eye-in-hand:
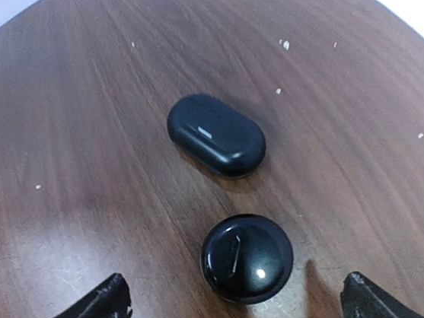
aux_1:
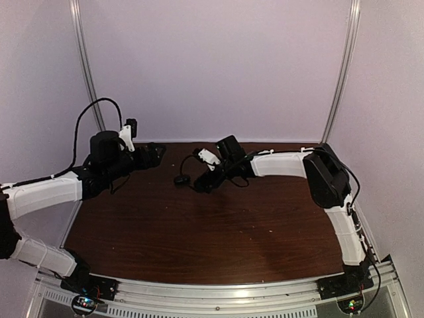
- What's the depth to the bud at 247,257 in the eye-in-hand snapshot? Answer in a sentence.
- The estimated depth of the bud at 247,257 in the eye-in-hand snapshot from the camera is 12.1 centimetres.
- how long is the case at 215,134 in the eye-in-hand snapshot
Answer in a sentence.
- The estimate for the length of the case at 215,134 in the eye-in-hand snapshot is 6.4 centimetres.
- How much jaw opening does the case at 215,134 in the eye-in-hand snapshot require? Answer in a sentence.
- The real-world width of the case at 215,134 in the eye-in-hand snapshot is close to 3.8 centimetres.
